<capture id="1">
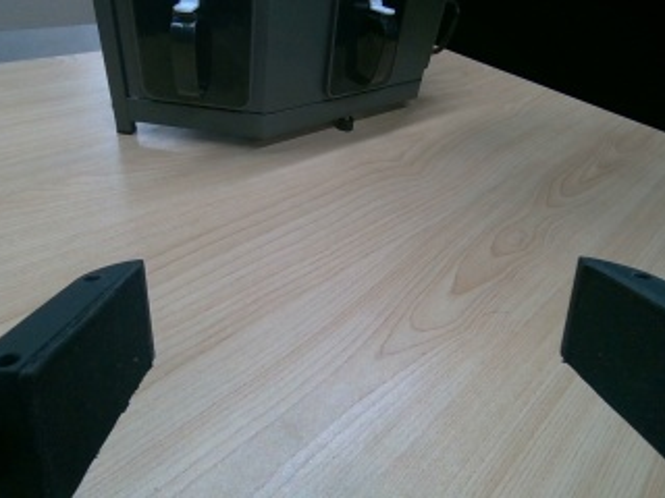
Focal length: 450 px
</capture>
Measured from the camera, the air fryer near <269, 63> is 31.5 centimetres away.
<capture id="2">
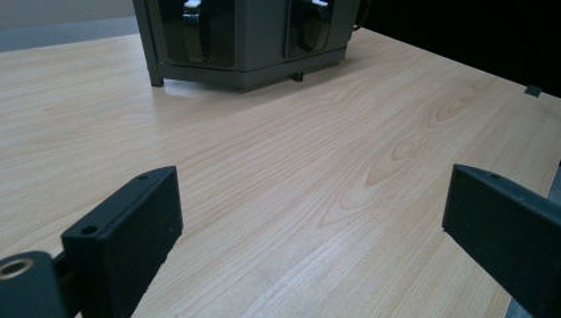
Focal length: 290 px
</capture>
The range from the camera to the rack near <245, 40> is 31.3 centimetres.
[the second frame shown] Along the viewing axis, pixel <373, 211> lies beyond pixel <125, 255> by 17.4 centimetres.
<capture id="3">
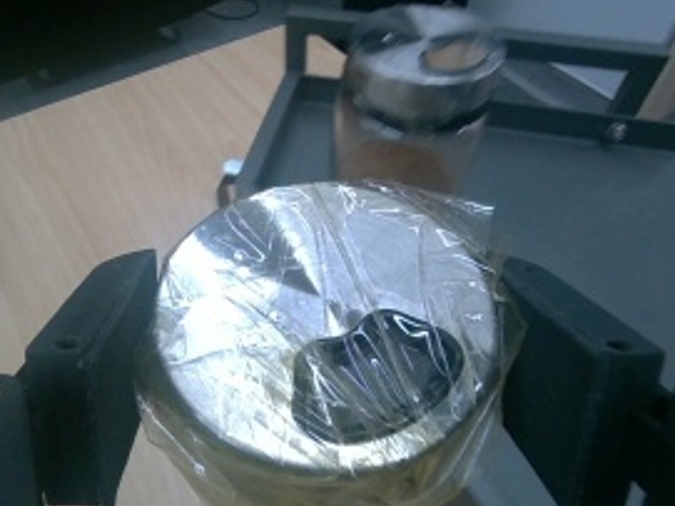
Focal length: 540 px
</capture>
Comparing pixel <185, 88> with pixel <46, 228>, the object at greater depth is pixel <185, 88>.
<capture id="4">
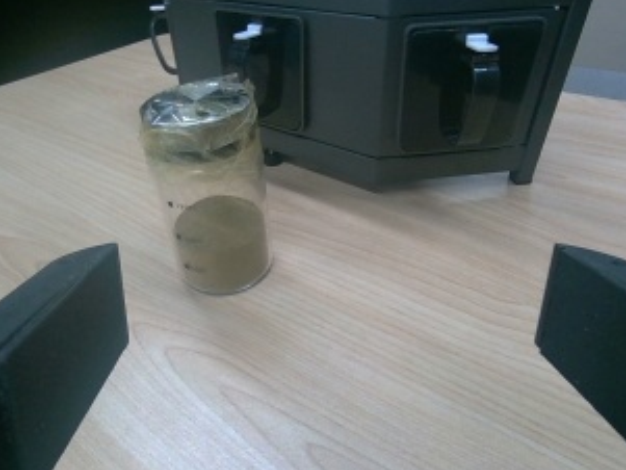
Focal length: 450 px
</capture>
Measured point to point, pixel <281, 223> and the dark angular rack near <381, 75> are 11.3 centimetres apart.
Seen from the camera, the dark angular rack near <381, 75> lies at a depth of 27.3 centimetres.
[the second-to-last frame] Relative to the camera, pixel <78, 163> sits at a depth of 53.0 centimetres.
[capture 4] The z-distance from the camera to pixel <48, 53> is 73.7 centimetres.
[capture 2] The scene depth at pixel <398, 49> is 60.3 centimetres.
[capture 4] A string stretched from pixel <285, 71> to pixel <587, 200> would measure 22.4 centimetres.
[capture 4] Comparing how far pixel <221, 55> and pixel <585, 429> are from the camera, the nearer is pixel <585, 429>.
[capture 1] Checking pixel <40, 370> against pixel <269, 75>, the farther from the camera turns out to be pixel <269, 75>.
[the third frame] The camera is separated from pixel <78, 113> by 58.6 centimetres.
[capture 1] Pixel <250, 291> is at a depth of 24.1 centimetres.
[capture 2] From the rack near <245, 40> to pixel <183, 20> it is 6.6 centimetres.
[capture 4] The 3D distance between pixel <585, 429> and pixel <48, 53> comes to 87.4 centimetres.
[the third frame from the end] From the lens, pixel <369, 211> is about 23.8 centimetres away.
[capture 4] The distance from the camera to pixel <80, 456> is 18.0 centimetres.
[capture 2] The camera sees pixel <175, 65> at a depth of 33.6 centimetres.
